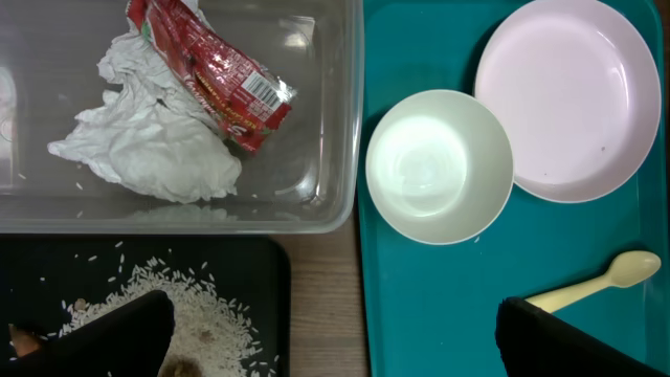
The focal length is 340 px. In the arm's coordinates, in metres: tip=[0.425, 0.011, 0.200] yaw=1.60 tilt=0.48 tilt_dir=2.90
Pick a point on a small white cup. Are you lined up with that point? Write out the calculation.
Small white cup: pixel (438, 162)
Going straight down, the gripper lands at: (303, 230)
Offset right in the picture ≈ 0.120 m
Offset up in the picture ≈ 0.061 m
Picture right, in the arm's axes = (cos(yaw), sin(yaw)) = (cos(1.60), sin(1.60)) = (-0.029, 1.000)
Picture up, in the arm's axes = (-sin(yaw), cos(yaw)) = (-1.000, -0.029)
Move = offset right × picture right + offset up × picture up = 0.120 × (-0.029, 1.000) + 0.061 × (-1.000, -0.029) = (-0.064, 0.118) m
Goal = tip + move = (0.425, 0.011) + (-0.064, 0.118) = (0.361, 0.129) m
Distance to move = √((-0.064)² + 0.118²) = 0.134 m
Lined up (within 0.02 m)? 0.134 ≥ 0.02, so no
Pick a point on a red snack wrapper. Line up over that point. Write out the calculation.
Red snack wrapper: pixel (245, 97)
Going straight down, the gripper lands at: (303, 230)
Offset right in the picture ≈ -0.046 m
Offset up in the picture ≈ 0.106 m
Picture right, in the arm's axes = (cos(yaw), sin(yaw)) = (cos(1.60), sin(1.60)) = (-0.029, 1.000)
Picture up, in the arm's axes = (-sin(yaw), cos(yaw)) = (-1.000, -0.029)
Move = offset right × picture right + offset up × picture up = -0.046 × (-0.029, 1.000) + 0.106 × (-1.000, -0.029) = (-0.105, -0.049) m
Goal = tip + move = (0.425, 0.011) + (-0.105, -0.049) = (0.320, -0.038) m
Distance to move = √((-0.105)² + (-0.049)²) = 0.116 m
Lined up already (within 0.02 m)? 0.116 ≥ 0.02, so no
